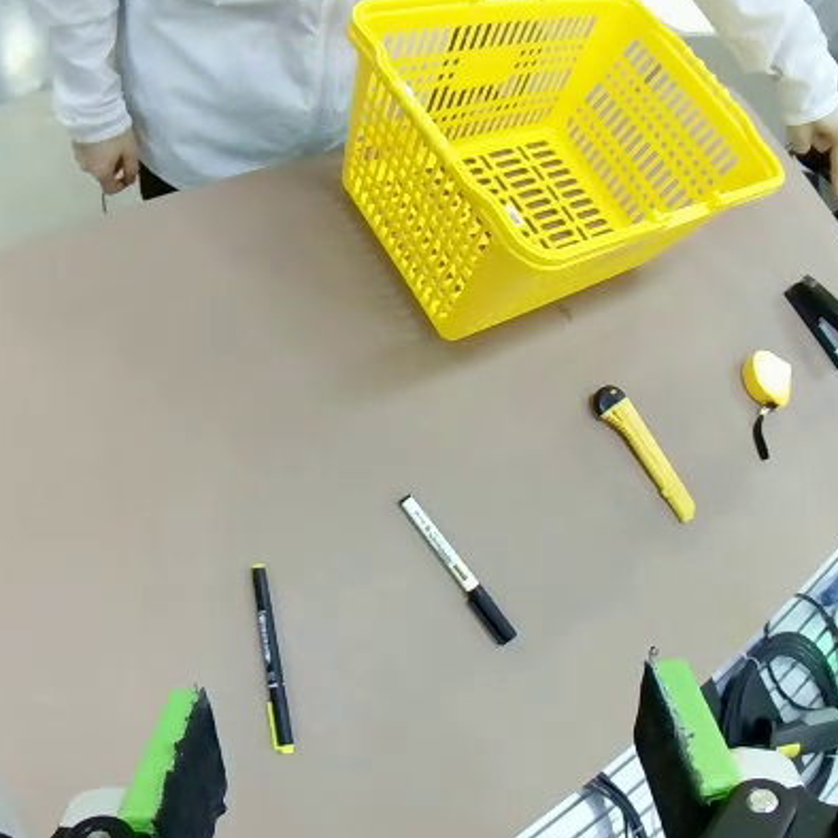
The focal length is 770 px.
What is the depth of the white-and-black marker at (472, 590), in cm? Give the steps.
Physical size ≈ 13.8 cm
Opposite edges: (406, 496), (509, 642)
Size in pixels = √((509 - 406)² + (642 - 496)²) = 179 px
Depth = focal length × physical size / size in pixels = 770 × 13.8 / 179 = 59.4 cm
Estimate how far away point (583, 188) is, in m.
0.770
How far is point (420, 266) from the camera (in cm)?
61.1
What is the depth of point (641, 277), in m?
0.758
